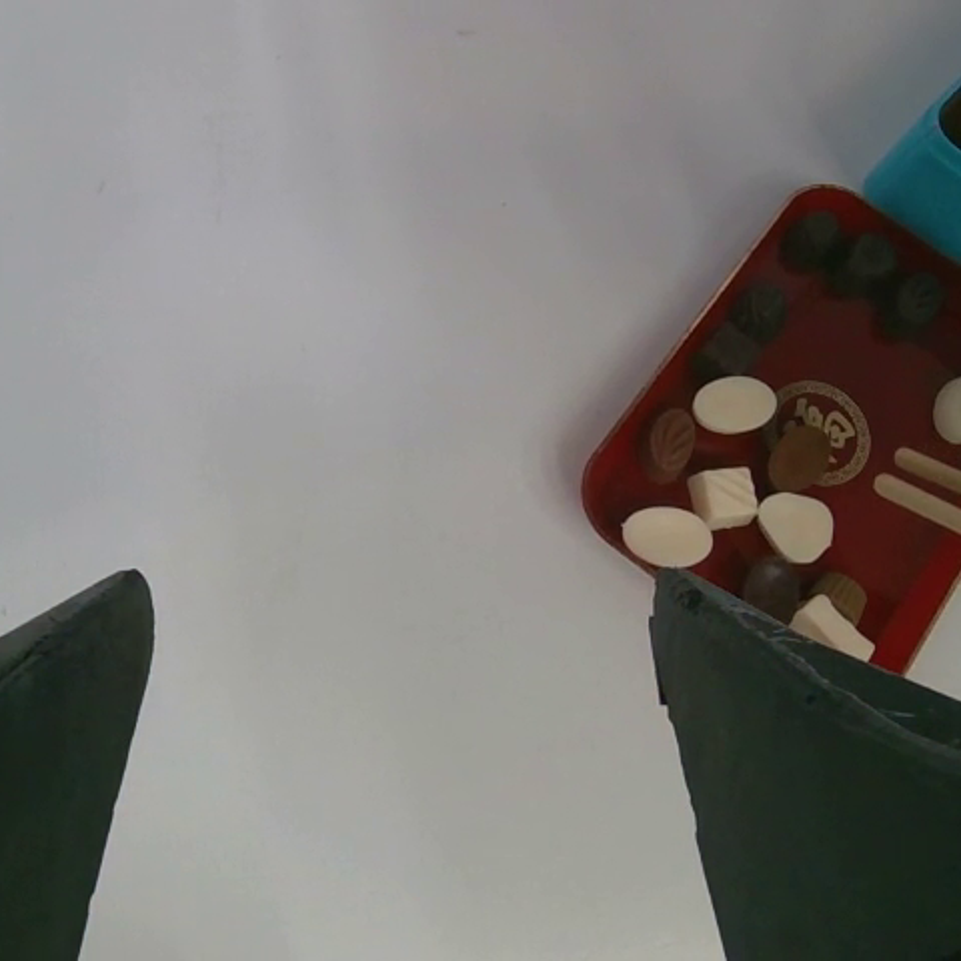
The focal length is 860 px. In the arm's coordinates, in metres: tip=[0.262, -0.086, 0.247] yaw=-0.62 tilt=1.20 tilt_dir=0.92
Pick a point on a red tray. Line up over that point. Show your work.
Red tray: at (855, 375)
Spot straight below the gripper: (365, 696)
Offset right in the picture ≈ 0.249 m
Offset up in the picture ≈ 0.158 m
Picture right, in the arm's axes = (cos(yaw), sin(yaw)) = (cos(-0.62), sin(-0.62)) = (0.814, -0.581)
Picture up, in the arm's axes = (-sin(yaw), cos(yaw)) = (0.581, 0.814)
Move = offset right × picture right + offset up × picture up = 0.249 × (0.814, -0.581) + 0.158 × (0.581, 0.814) = (0.294, -0.016) m
New position = tip + move = (0.262, -0.086) + (0.294, -0.016) = (0.556, -0.102) m
Length of the move = √(0.294² + (-0.016)²) = 0.294 m
Lined up already (within 0.02 m)? 0.294 ≥ 0.02, so no
